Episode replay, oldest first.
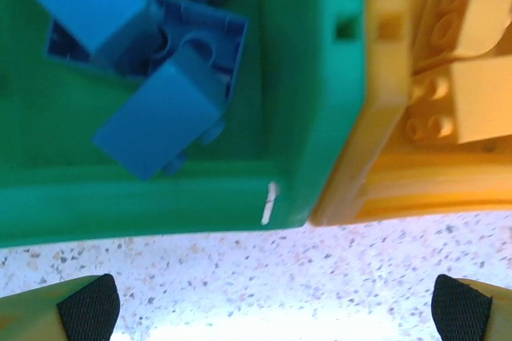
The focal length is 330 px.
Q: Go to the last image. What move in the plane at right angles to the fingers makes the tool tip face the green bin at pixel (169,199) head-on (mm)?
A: 34 left, 17 up
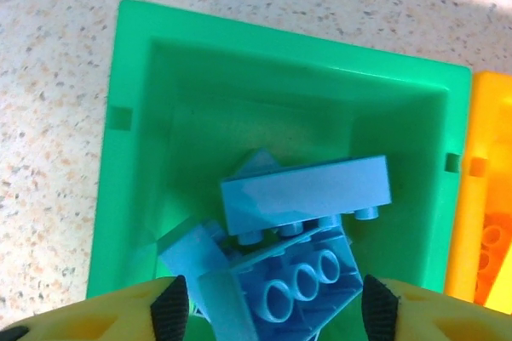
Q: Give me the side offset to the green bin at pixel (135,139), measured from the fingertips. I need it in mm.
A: 42 left
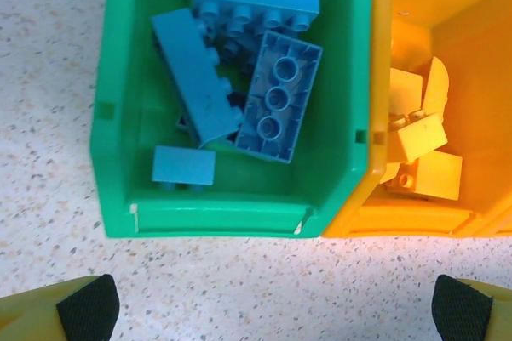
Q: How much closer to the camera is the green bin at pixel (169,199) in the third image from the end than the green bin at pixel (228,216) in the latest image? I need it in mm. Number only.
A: 71
